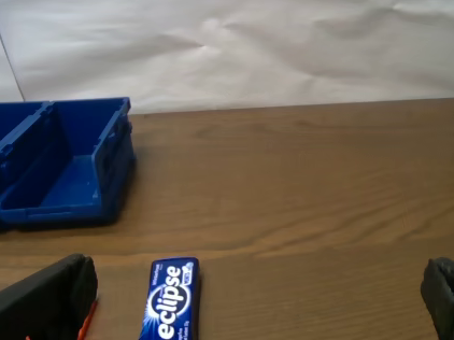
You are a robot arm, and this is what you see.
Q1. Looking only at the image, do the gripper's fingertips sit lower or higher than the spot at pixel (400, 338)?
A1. Higher.

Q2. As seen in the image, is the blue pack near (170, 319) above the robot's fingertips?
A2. No.

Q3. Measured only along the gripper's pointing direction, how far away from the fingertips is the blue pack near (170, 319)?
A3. 87mm.

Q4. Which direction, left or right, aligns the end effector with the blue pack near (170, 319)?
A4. Left.

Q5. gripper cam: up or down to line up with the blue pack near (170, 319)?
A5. Down.

